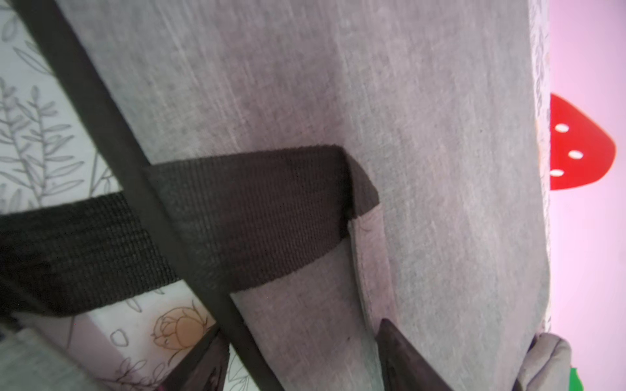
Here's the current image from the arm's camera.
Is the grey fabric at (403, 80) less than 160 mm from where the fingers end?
yes
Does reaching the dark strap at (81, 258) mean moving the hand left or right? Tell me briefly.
Left.
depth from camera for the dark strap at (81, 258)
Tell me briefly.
I'd say 73 mm.
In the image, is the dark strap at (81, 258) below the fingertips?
No.
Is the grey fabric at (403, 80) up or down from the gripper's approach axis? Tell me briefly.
It's up in the gripper's frame.
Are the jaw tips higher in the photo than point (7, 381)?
Yes.
